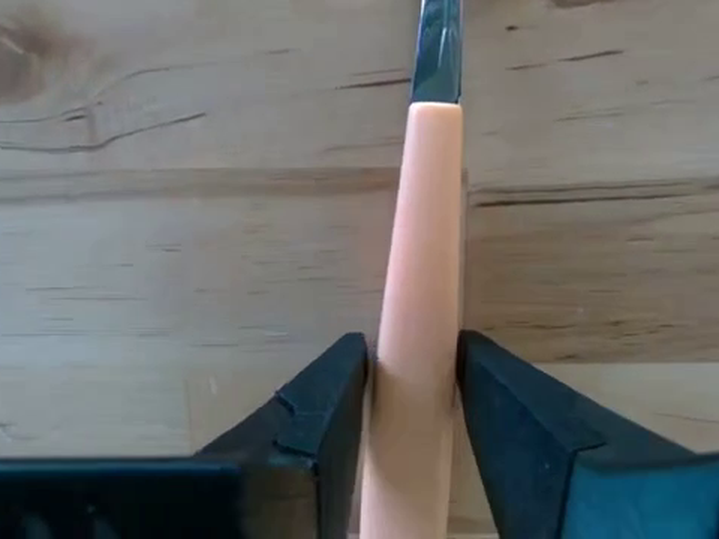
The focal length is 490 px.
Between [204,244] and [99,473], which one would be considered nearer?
[99,473]

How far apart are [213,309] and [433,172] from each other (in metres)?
0.06

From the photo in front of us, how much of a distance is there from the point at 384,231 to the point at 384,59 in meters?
0.04

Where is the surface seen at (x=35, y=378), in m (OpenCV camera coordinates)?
(-0.075, 0.025, 0.113)

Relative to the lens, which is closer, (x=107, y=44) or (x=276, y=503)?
(x=276, y=503)

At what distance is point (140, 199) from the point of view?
0.340 ft

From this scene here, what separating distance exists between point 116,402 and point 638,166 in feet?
0.42

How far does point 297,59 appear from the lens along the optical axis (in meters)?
0.10

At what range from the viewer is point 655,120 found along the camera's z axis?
0.321ft

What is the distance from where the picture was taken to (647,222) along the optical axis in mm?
102

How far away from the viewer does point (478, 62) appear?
0.10 metres

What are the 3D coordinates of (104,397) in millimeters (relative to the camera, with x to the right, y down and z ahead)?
(-59, 30, 114)

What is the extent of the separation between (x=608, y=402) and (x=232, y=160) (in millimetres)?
101

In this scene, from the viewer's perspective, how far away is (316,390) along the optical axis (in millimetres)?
76

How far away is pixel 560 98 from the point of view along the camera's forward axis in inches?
3.84

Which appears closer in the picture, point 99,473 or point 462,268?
point 99,473

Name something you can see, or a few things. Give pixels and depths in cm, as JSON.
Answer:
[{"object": "orange-tan handle", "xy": [424, 225], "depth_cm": 9.4}]

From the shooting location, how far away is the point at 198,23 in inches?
3.78
